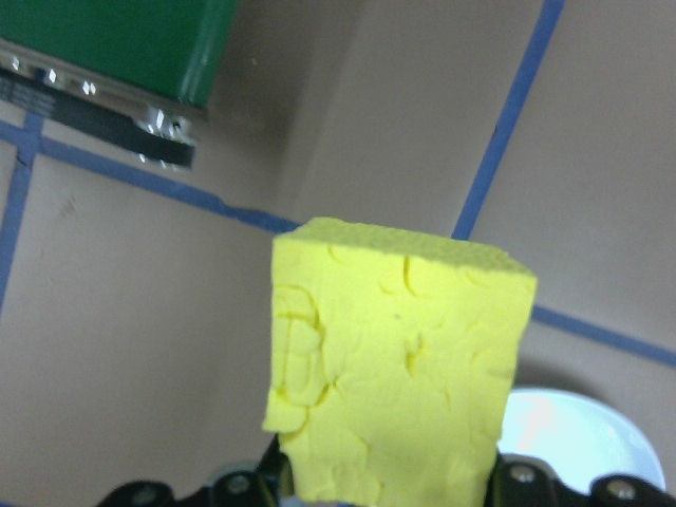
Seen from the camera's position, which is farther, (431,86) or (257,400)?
(257,400)

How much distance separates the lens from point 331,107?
26.1cm

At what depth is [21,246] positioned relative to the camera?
0.276m

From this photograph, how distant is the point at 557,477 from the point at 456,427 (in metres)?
0.026

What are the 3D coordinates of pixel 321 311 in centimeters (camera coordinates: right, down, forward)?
(-0.5, 1.3, 11.2)

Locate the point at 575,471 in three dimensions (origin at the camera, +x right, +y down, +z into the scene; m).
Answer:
(0.149, 0.140, 0.311)

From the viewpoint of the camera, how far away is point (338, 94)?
25.9cm

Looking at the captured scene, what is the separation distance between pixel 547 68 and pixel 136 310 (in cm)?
26.5

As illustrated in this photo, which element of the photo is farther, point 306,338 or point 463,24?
point 463,24

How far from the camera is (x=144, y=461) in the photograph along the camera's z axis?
31.1 centimetres

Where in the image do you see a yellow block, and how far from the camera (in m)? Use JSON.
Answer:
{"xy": [396, 360], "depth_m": 0.112}

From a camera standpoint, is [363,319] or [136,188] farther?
[136,188]

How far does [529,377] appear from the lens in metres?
0.300

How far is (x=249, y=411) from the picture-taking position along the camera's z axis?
0.992ft

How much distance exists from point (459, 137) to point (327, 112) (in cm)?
7.3

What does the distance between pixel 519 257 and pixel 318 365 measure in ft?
0.660

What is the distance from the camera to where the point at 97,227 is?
0.898ft

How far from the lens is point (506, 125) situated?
26.3cm
